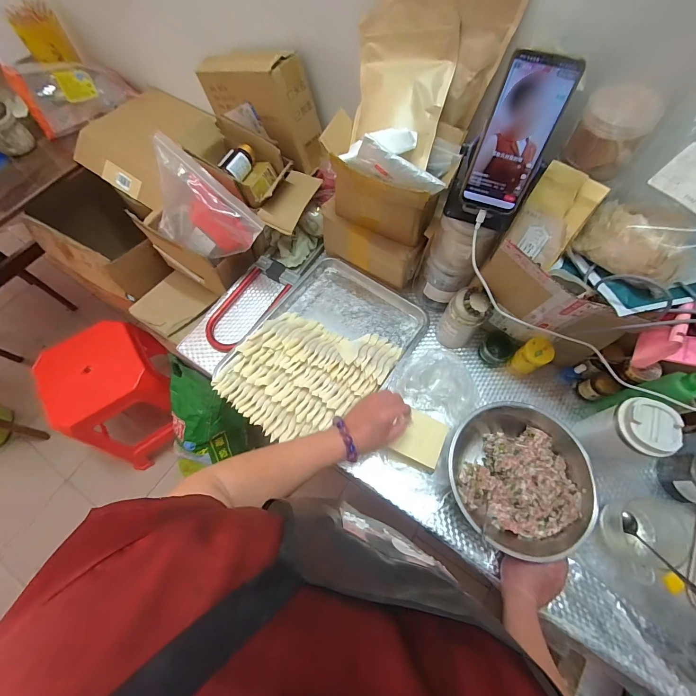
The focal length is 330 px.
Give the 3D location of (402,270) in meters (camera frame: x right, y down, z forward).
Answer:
(0.111, -0.160, 0.681)

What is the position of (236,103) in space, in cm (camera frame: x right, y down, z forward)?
(-25.5, -55.9, 76.2)

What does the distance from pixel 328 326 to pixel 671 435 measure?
1.992 ft

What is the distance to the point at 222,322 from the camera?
2.416 ft

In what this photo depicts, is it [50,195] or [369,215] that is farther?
[50,195]

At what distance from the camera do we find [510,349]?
2.219 feet

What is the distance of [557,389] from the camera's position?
0.694m

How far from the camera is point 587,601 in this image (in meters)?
0.540

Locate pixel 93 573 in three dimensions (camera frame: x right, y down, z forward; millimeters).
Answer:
(-145, 129, 190)

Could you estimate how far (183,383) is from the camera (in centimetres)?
99.2

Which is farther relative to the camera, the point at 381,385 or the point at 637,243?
the point at 381,385

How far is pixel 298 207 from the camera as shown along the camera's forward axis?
0.717 meters

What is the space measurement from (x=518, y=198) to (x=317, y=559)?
1.586ft

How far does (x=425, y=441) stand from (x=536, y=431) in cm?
20.4

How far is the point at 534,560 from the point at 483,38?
770 mm

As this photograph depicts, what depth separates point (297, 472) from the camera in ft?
1.463

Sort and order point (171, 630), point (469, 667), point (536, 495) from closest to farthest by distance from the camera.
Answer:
1. point (171, 630)
2. point (469, 667)
3. point (536, 495)

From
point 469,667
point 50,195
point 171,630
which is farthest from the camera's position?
point 50,195

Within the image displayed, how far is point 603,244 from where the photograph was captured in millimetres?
477

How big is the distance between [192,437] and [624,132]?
1147 millimetres

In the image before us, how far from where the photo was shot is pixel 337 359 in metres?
0.669

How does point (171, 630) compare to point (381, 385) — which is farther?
point (381, 385)

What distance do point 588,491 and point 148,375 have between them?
3.721 ft
